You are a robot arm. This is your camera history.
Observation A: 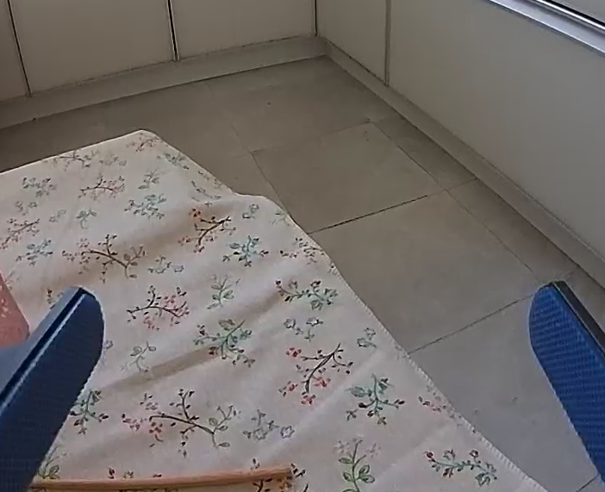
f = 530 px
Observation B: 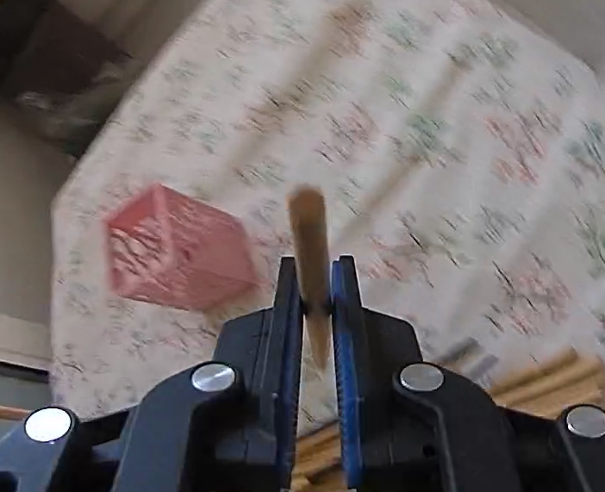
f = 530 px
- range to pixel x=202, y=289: 0.424 meters
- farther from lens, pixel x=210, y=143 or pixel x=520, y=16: pixel x=520, y=16
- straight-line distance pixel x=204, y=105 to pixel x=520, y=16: 0.442 meters
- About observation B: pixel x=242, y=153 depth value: 0.479 meters
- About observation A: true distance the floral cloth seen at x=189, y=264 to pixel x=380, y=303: 0.376 meters
